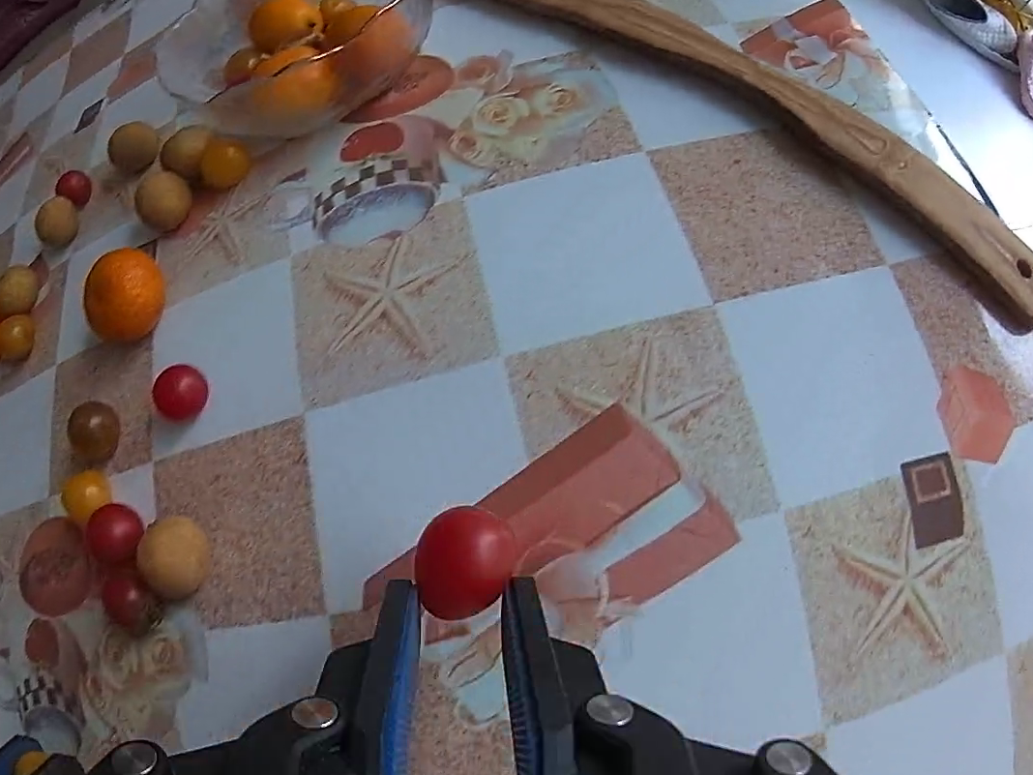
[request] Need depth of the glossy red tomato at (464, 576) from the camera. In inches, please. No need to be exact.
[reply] 4
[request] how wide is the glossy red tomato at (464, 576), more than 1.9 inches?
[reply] No
